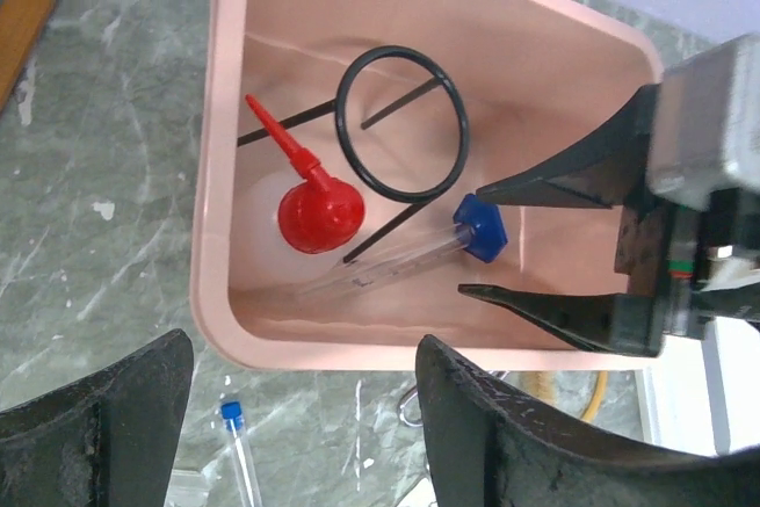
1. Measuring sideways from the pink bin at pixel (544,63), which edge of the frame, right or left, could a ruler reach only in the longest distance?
left
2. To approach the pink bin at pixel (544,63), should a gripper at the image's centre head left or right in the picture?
right
